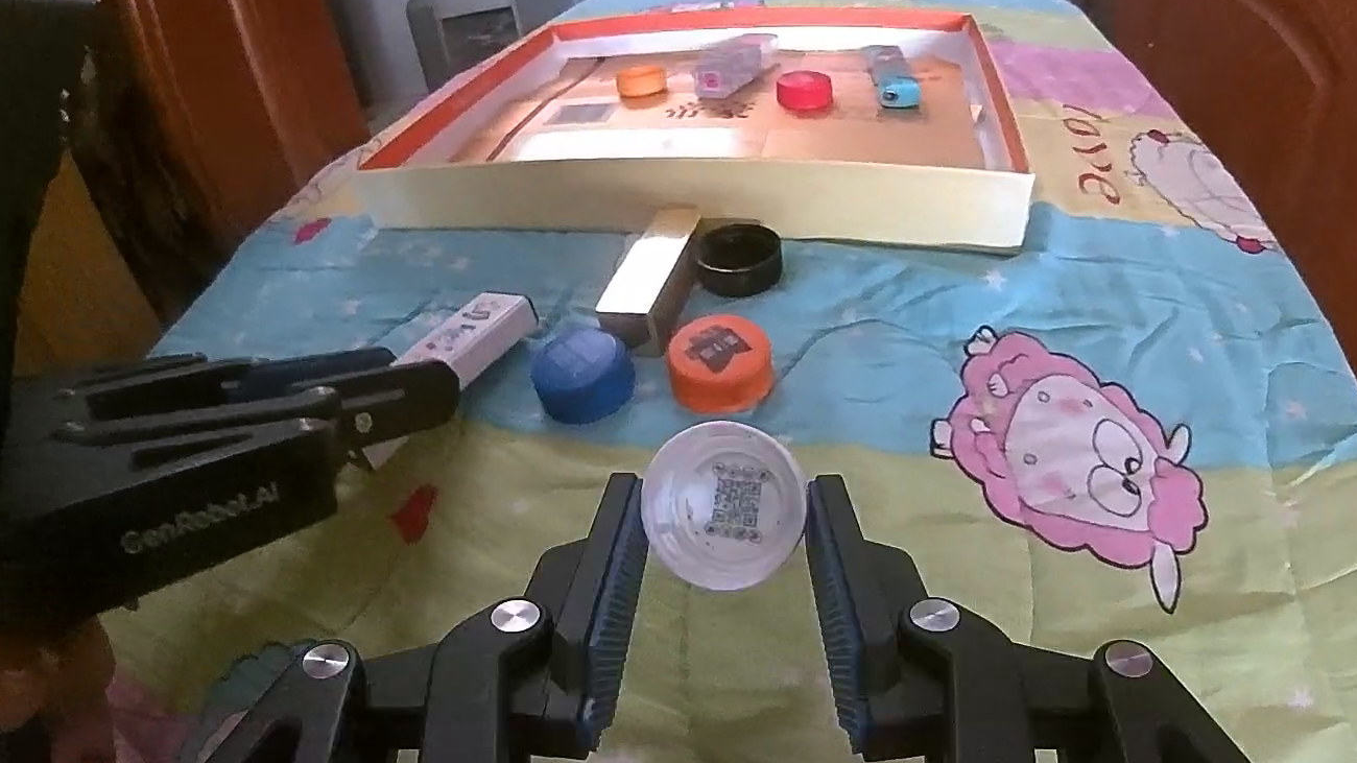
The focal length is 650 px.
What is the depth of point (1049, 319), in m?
0.192
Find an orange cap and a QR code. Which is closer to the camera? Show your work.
Orange cap: pixel (717, 357), depth ≈ 17.8 cm
QR code: pixel (734, 513), depth ≈ 10.9 cm
Compare the depths: 10.9 < 17.8
Closer: QR code
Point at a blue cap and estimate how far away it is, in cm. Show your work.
Pixel: (584, 371)
Opposite edges: (537, 394), (629, 354)
Span in the image = √((629 - 537)² + (394 - 354)²) = 100 px
True span ≈ 2.9 cm
Depth = focal length · true span / span in the image = 650 · 2.9 / 100 = 18.9 cm
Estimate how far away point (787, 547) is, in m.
0.108
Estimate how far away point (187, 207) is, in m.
0.266
